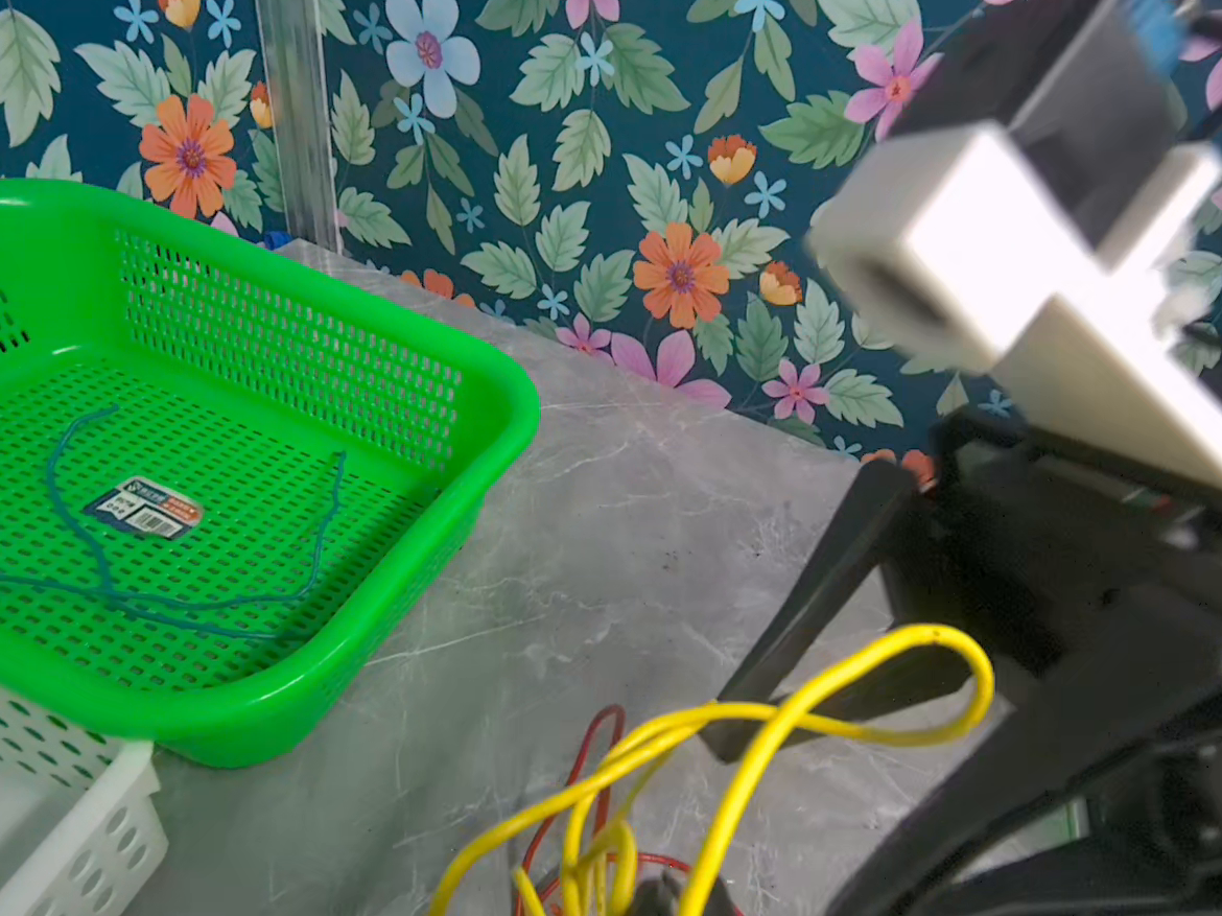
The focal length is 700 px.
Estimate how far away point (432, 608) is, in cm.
41.2
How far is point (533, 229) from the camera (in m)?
0.655
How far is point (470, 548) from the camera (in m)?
0.452
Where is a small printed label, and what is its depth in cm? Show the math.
Location: (145, 508)
Edge pixels: (107, 493), (193, 528)
Size in pixels = √((193 − 107)² + (528 − 493)²) = 93 px
True size ≈ 5.5 cm
Depth = focal length × true size ÷ size in pixels = 700 × 5.5 ÷ 93 = 41.4 cm
